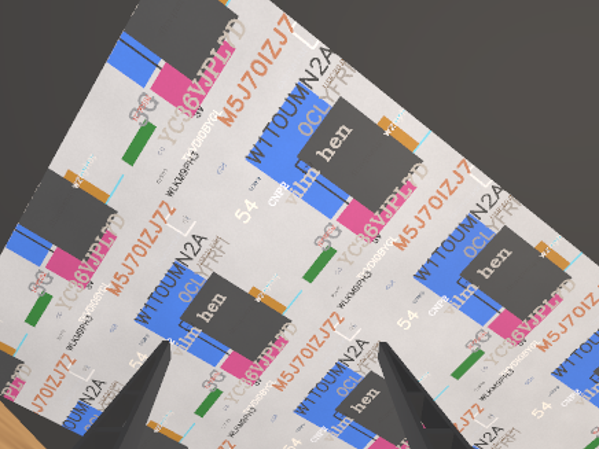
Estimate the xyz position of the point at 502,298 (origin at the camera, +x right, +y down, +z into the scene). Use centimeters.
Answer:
(8.9, 3.3, 18.3)

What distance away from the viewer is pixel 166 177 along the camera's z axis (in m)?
0.156

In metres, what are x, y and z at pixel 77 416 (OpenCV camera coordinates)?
(-0.108, 0.093, 0.187)

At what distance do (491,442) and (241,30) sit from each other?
0.225m

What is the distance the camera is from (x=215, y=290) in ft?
0.563

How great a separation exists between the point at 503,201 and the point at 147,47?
0.496 ft

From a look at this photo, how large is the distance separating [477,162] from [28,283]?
0.194 metres

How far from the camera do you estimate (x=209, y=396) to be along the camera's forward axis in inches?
7.40

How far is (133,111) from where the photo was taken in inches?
5.81

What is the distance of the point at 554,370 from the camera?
7.73 inches

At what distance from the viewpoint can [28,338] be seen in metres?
0.172

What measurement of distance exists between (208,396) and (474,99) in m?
0.173

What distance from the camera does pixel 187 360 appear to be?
18.1 cm

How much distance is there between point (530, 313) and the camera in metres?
0.186

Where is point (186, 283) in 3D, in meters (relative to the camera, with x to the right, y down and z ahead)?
(-0.050, 0.026, 0.170)

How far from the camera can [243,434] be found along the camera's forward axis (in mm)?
196
